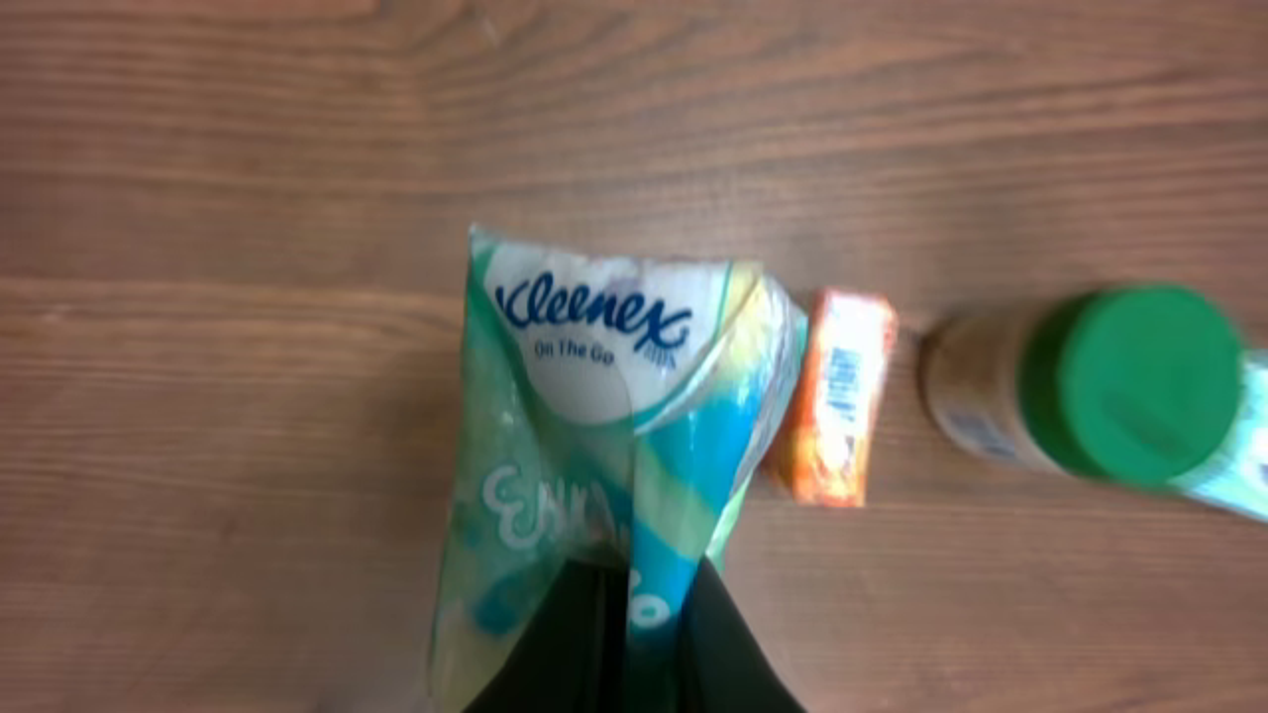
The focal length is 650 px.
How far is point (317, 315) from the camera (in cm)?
25.5
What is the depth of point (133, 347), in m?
0.248
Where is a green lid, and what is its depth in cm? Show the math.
Pixel: (1130, 375)
Edges: (1130, 288), (1130, 484)
Apparent size = 484 − 288 = 196 px
Actual size ≈ 6.2 cm
Depth = focal length × actual size / apparent size = 650 × 6.2 / 196 = 20.6 cm
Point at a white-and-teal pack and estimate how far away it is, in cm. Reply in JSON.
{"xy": [662, 428], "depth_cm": 7.8}
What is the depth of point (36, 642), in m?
0.243
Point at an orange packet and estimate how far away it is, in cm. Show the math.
Pixel: (817, 462)
Edges: (812, 502), (851, 294)
Apparent size = √((851 − 812)² + (502 − 294)²) = 212 px
Actual size ≈ 7.5 cm
Depth = focal length × actual size / apparent size = 650 × 7.5 / 212 = 23.0 cm
